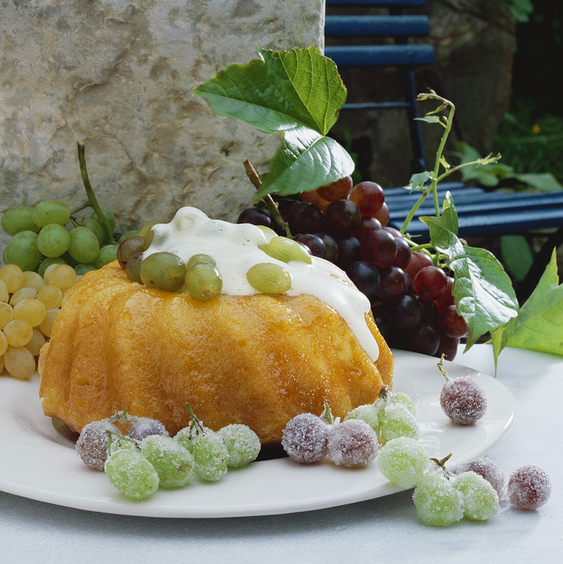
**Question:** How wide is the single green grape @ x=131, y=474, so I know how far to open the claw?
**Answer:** Roughly 2.4 cm

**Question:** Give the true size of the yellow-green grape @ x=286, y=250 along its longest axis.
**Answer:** Roughly 2.7 cm

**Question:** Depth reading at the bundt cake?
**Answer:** Roughly 55.5 cm

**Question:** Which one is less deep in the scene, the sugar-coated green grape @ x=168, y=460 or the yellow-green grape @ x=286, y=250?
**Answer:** The sugar-coated green grape

